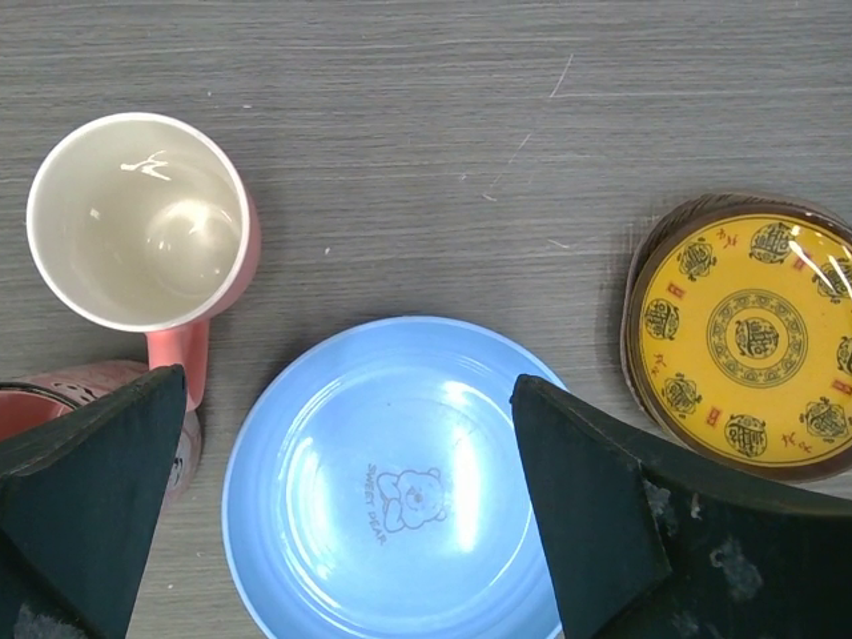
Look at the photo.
Which would be closer to the fingertips, the yellow patterned plate located at x=770, y=338 or the light-blue plate located at x=382, y=539? the light-blue plate
